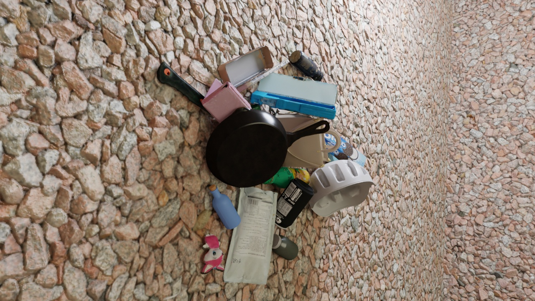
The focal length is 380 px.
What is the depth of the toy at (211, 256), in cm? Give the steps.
Endpoints: (207, 234), (207, 273)
Real size: about 10.0 cm
Apparent size = 273 - 234 = 39 px
Distance from the camera = focal length * real size / apparent size = 380 * 10.0 / 39 = 97.4 cm
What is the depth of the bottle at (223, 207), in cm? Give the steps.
Endpoints: (210, 185), (236, 227)
Real size: about 12.9 cm
Apparent size = sqrt((236 - 210)^2 + (227 - 185)^2) = 49 px
Distance from the camera = focal length * real size / apparent size = 380 * 12.9 / 49 = 100.0 cm
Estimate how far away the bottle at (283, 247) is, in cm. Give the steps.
Endpoints: (272, 241), (297, 254)
Real size: about 8.8 cm
Apparent size = sqrt((297 - 272)^2 + (254 - 241)^2) = 28 px
Distance from the camera = focal length * real size / apparent size = 380 * 8.8 / 28 = 119.4 cm
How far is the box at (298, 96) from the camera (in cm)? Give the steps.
Endpoints: (250, 94), (335, 112)
Real size: about 25.9 cm
Apparent size = sqrt((335 - 250)^2 + (112 - 94)^2) = 87 px
Distance from the camera = focal length * real size / apparent size = 380 * 25.9 / 87 = 113.1 cm
